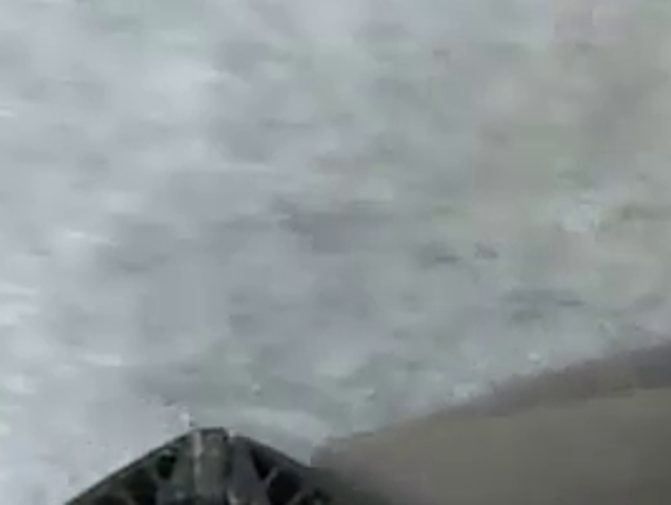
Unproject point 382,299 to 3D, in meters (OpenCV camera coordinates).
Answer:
(0.006, 0.006, 0.141)

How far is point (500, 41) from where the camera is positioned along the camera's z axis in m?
0.143

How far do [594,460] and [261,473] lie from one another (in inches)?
1.73

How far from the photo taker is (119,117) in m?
0.136

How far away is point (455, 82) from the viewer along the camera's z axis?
14.2cm

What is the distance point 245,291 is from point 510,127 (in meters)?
0.038

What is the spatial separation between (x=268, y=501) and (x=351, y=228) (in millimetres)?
39

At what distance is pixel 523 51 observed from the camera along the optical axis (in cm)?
14.3

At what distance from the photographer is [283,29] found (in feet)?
0.456

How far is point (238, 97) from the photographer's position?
0.453ft

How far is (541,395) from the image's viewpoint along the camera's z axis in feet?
0.472

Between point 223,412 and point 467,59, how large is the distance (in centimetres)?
5.3

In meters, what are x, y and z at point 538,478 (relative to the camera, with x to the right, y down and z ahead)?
(0.024, 0.027, 0.139)

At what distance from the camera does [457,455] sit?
0.139 metres

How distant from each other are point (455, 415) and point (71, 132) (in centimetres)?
5.8

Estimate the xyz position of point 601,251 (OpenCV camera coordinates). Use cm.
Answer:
(3.3, 0.0, 14.5)

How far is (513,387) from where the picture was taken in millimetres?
144

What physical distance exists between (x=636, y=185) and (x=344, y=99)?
1.51 inches
